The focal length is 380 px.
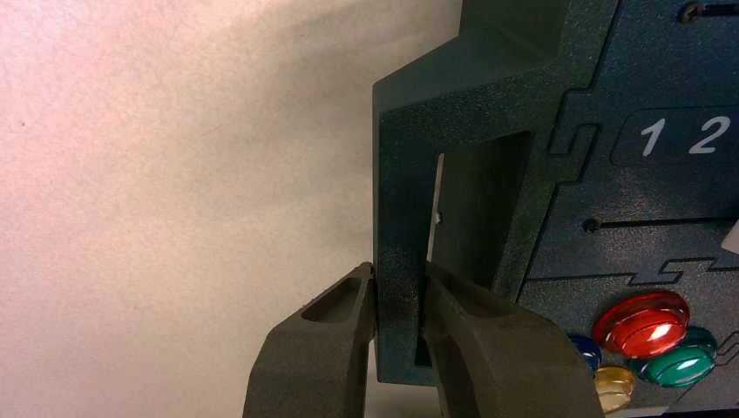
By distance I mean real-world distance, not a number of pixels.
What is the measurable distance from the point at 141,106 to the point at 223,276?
0.368 ft

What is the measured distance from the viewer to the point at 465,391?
10.4cm

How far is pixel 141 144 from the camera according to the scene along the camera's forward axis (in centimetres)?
17.9

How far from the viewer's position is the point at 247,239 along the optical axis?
0.220 m

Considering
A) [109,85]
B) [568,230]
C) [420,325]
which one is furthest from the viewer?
[109,85]

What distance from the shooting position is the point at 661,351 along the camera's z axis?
0.139 metres

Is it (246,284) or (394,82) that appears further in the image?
(246,284)

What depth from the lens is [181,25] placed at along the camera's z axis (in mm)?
150

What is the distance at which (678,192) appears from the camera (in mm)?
102

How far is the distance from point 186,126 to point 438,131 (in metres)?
0.136

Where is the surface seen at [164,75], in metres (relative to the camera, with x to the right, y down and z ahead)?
(-0.088, -0.059, 0.161)

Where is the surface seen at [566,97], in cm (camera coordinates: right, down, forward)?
(4.4, -2.5, 8.2)

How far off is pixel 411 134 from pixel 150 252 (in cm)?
19.7

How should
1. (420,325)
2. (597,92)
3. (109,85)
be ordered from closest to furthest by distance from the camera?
1. (597,92)
2. (420,325)
3. (109,85)

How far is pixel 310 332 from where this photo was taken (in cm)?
8.3

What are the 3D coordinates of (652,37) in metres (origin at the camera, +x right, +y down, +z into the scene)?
(0.057, -0.035, 0.075)

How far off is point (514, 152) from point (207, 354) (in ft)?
0.906

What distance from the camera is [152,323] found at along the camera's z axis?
0.260 metres

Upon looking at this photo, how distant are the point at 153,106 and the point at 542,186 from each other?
16.3 cm

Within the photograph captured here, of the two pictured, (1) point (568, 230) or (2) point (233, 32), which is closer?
(1) point (568, 230)

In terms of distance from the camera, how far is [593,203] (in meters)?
0.103

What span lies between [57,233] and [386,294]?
0.199 metres
